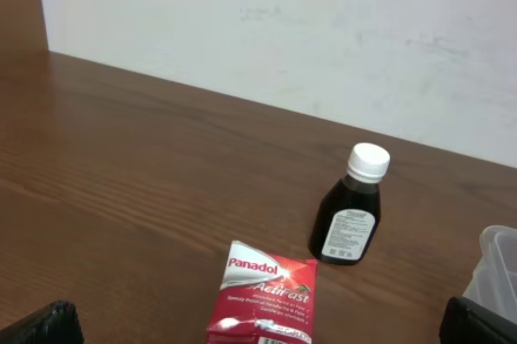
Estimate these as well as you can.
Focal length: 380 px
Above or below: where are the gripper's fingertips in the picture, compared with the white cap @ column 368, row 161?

Below.

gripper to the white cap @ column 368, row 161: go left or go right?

Right.

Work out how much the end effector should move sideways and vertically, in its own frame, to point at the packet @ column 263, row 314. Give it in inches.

Right 0.3 inches and down 4.5 inches.

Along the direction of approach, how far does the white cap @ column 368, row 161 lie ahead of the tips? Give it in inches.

7.8 inches.

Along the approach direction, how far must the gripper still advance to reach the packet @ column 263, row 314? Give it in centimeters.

11.8 centimeters.

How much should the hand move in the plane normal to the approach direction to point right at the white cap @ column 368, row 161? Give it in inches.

Right 3.5 inches and down 1.6 inches.

